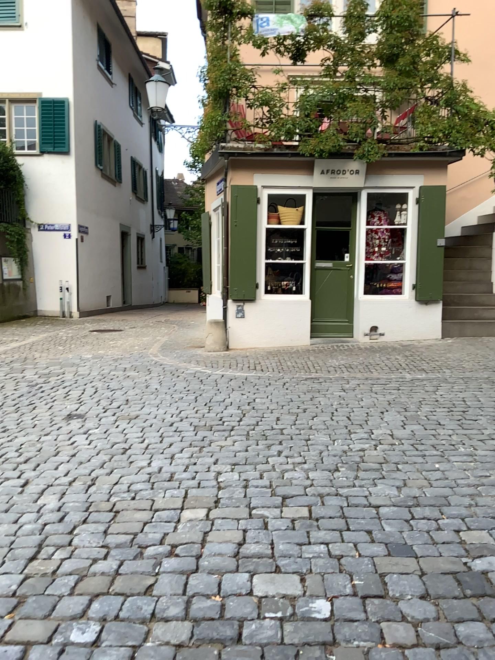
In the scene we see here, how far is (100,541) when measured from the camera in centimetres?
267

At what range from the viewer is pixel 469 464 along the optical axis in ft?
11.6

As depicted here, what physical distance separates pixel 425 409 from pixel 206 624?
3240 millimetres

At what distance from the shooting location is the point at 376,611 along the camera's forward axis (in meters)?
2.11

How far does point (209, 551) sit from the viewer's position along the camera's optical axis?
2.55 metres

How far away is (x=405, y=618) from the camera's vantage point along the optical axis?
6.77ft

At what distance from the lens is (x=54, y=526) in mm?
2844

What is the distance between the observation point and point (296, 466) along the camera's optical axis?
140 inches

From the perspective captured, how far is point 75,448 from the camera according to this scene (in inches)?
157

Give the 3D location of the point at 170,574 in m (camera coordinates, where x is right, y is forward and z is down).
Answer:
(-0.34, 2.38, 1.07)

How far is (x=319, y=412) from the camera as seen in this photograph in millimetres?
4793

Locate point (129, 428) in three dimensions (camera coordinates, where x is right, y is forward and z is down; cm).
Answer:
(-97, 445, 81)

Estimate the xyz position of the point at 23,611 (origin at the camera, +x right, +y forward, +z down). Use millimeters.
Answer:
(-888, 2158, 1115)

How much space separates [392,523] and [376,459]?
894 mm

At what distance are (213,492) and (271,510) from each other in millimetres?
406

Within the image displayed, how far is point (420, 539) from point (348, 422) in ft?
6.12
